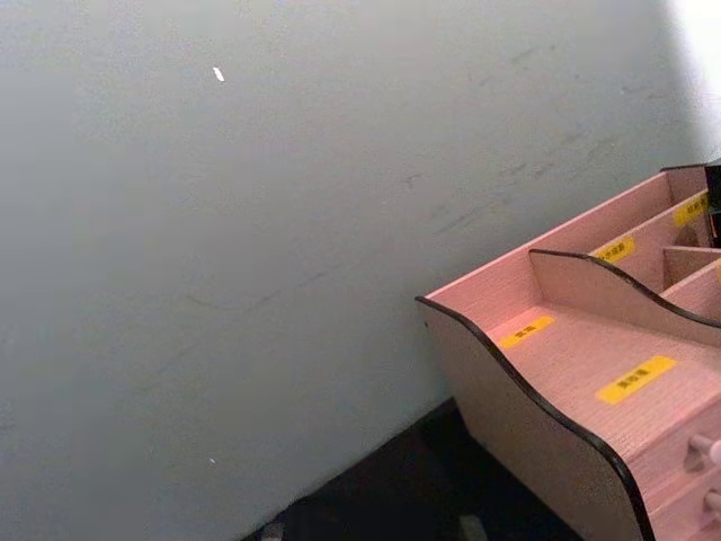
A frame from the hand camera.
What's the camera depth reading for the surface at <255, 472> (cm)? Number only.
41.2

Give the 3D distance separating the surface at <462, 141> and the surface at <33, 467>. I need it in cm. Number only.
45.0

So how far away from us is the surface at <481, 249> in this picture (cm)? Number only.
44.4

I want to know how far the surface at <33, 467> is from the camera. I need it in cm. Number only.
34.6

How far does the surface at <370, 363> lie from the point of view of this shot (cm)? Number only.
42.9

